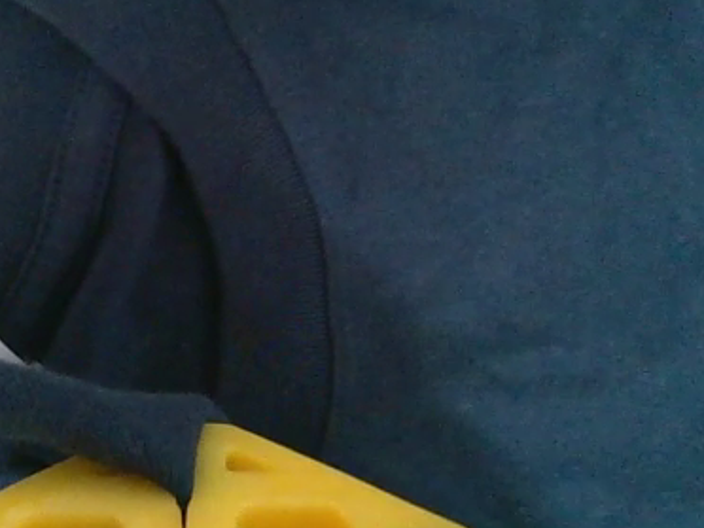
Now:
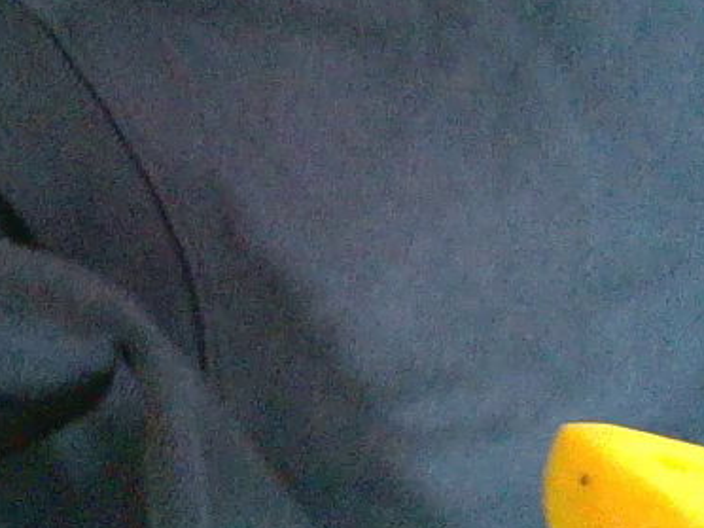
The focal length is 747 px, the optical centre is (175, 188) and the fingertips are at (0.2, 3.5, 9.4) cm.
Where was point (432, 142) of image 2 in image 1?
[536, 121]
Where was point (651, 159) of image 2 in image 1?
out of view
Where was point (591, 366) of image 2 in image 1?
[679, 336]
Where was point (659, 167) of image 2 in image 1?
out of view
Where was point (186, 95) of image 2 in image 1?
[324, 71]
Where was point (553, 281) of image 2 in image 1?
[644, 252]
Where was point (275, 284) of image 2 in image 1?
[388, 239]
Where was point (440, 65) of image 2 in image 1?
[546, 53]
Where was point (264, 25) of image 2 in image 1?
[395, 13]
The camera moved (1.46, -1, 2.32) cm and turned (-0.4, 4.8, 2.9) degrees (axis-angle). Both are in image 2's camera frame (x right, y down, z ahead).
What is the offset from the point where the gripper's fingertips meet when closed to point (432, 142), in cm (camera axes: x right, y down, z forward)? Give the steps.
Match in image 1: (536, 121)
Lens distortion: small
Without the rotation = (536, 121) rotated by (0.4, -4.8, -2.9) degrees = (458, 102)
Disparity in y = 102 - 142 = -40 px
Pixels from centre = 102 - 188 = -86 px
Depth = (focal length × move down - pixels from centre × move ahead) / disparity = (747 × (-1) - (-86) × 2.32) / (-40) = (-747 - (-199.52)) / (-40) = -547.48 / (-40) = 13.7 cm
Right of the camera = (x - centre x) × depth / focal length = (432 - 175) × 13.7 / 747 = 4.7 cm
Down from the camera = (y - centre y) × depth / focal length = (142 - 188) × 13.7 / 747 = -0.8 cm
Offset = (right, down, depth) - fingertips = (4.7, -0.8, 13.7) - (0.2, 3.5, 9.4) = (4.5, -4.3, 4.3) cm
Between the fingers? no
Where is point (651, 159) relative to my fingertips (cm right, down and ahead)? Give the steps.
Match in image 1: out of view, so can't triangulate
Estimated depth ≈ 14.7 cm
Right of the camera = (x - centre x) × depth / focal length = (651 - 175) × 14.7 / 747 = 9.4 cm
Down from the camera = (y - centre y) × depth / focal length = (159 - 188) × 14.7 / 747 = -0.6 cm
Offset = (right, down, depth) - fingertips = (9.4, -0.6, 14.7) - (0.2, 3.5, 9.4) = (9.2, -4.1, 5.3) cm
Between the fingers? no
